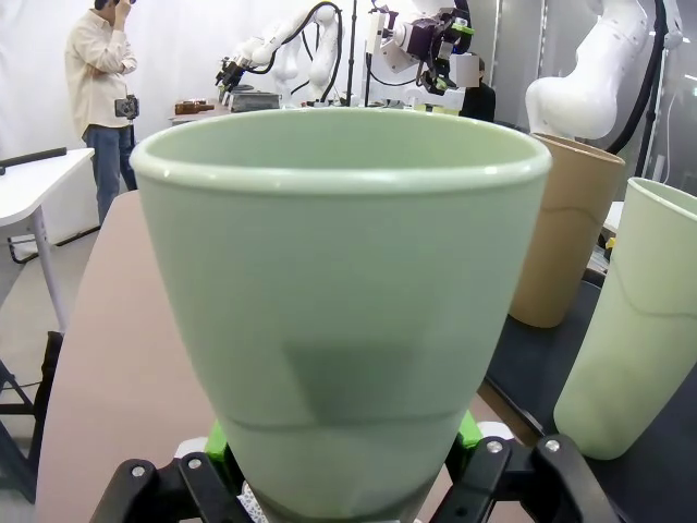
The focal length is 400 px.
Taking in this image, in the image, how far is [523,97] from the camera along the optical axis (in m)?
3.049

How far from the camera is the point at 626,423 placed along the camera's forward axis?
0.561ft

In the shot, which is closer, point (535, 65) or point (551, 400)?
point (551, 400)

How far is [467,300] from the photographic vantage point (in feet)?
0.199

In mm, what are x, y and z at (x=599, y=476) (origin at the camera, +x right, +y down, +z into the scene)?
(153, 127, 178)

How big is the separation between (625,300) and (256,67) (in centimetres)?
195.9

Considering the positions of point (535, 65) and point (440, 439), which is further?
point (535, 65)

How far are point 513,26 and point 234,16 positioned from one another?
2.413m

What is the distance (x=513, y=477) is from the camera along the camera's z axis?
0.087m

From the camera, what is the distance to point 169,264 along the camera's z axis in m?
0.061

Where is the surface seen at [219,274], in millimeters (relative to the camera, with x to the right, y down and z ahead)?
(-19, 1, 56)

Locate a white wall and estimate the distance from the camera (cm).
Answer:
(186, 56), 225.0 cm

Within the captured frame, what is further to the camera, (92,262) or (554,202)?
(92,262)

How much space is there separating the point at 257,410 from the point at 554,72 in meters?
3.503

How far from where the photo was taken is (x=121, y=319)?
28.4cm

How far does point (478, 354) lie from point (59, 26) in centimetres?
271.7

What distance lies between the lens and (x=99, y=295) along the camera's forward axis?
0.310m

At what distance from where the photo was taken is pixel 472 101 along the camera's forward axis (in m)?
2.578
